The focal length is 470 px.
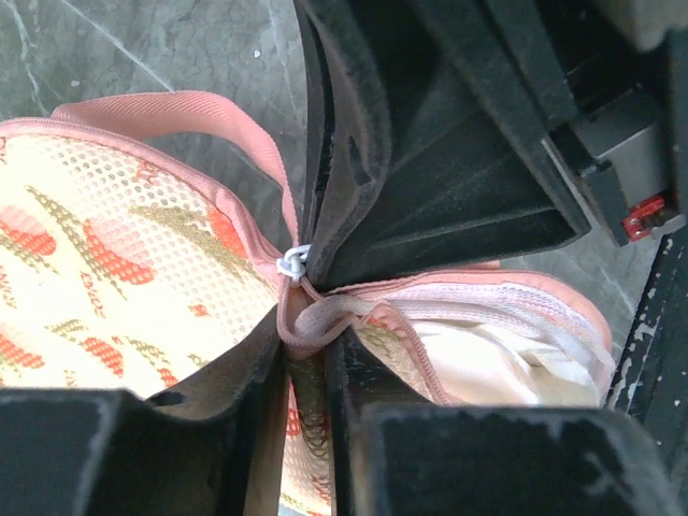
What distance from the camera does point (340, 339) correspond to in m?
0.110

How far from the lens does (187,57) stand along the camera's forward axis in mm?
265

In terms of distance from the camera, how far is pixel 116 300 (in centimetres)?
16.9

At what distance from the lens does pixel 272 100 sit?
0.264 meters

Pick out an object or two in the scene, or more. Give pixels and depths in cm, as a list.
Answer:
- white bra (488, 360): 15.7 cm

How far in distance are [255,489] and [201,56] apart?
25.4 centimetres

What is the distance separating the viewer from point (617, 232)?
94mm

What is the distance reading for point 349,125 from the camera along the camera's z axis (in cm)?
7.3

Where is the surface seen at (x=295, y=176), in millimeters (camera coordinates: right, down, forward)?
(-28, -46, 263)

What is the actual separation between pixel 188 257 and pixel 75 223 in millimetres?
45

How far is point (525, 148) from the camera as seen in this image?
71mm

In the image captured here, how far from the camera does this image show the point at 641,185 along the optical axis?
0.263 ft

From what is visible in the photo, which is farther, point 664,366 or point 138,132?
point 664,366

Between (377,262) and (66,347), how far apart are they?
0.145 m

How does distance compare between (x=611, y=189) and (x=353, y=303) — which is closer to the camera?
(x=611, y=189)

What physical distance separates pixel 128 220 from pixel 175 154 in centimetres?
12.0

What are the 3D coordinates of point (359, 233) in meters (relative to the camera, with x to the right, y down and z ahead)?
(0.004, -0.006, 0.111)

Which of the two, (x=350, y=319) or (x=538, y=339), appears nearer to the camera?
(x=350, y=319)
